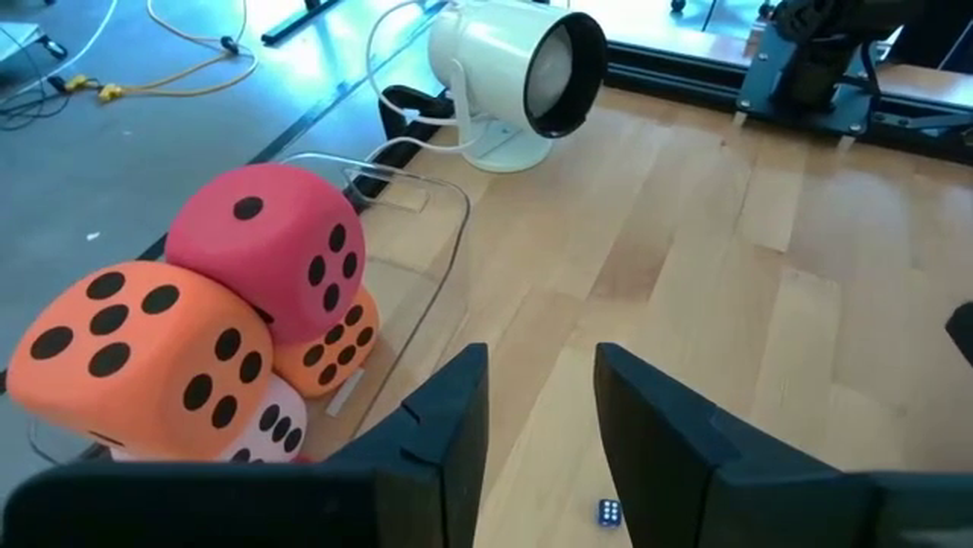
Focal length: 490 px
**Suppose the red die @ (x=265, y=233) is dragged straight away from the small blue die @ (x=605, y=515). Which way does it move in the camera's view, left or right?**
left

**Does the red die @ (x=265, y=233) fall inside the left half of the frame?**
yes

